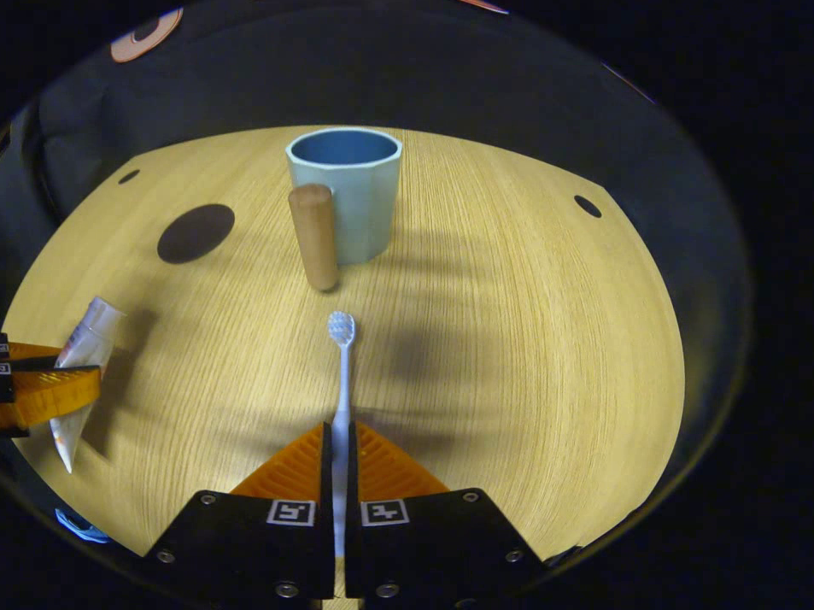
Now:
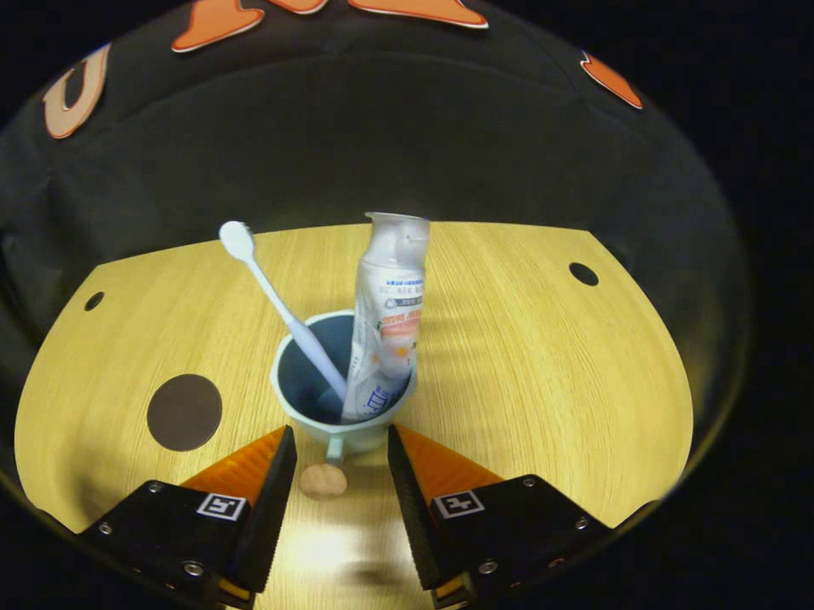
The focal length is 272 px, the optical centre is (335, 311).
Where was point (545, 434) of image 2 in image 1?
[534, 296]
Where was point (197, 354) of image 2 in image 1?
[220, 192]
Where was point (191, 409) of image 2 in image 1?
[204, 229]
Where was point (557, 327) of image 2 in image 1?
[550, 226]
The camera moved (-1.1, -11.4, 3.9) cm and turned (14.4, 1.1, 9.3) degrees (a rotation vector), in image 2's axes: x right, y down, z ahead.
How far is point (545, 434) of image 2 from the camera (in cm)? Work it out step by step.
Same point in image 1: (534, 296)
Lens distortion: too large to triangulate
Depth by eye ≈ 16.0 cm
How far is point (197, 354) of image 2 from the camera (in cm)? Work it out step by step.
Same point in image 1: (220, 192)
Lens distortion: too large to triangulate
Depth by eye ≈ 26.7 cm
